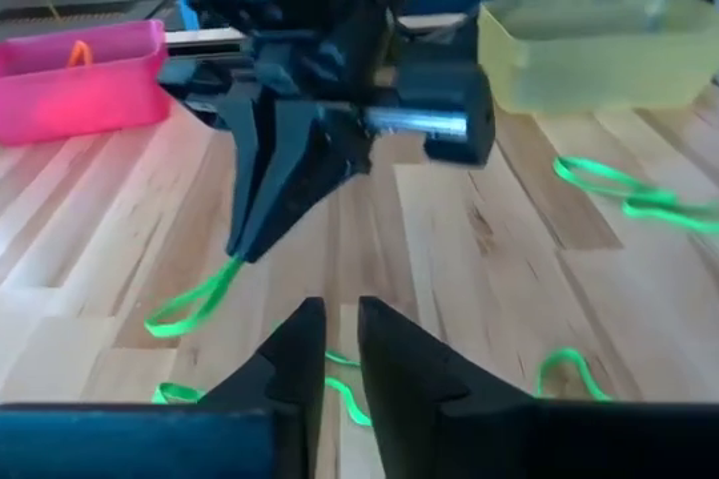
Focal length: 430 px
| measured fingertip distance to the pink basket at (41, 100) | 40.7 centimeters |
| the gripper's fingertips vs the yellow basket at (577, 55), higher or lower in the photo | lower |
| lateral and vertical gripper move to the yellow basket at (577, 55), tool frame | 21.2 centimeters right, then 8.1 centimeters up |
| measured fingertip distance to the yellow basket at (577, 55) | 36.6 centimeters |
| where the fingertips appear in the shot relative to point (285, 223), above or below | below |
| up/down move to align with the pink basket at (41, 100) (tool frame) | 4.5 centimeters up |
